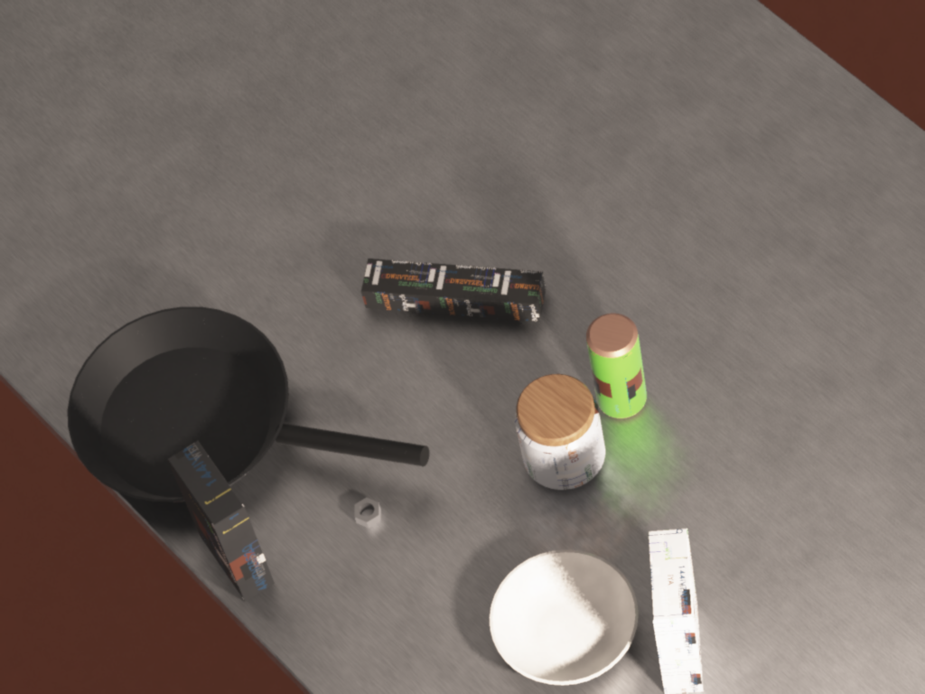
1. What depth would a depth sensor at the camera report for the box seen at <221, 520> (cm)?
The box seen at <221, 520> sits about 300 centimeters away.
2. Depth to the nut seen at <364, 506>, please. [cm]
318 centimeters or so.
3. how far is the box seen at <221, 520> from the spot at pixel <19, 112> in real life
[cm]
Around 73 centimeters, point to point.
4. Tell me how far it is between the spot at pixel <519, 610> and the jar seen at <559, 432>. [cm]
Looks like 19 centimeters.
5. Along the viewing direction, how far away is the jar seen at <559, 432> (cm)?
308 centimeters, roughly.
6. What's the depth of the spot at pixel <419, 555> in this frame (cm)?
Close to 315 centimeters.
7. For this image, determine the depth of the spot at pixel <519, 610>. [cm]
About 309 centimeters.
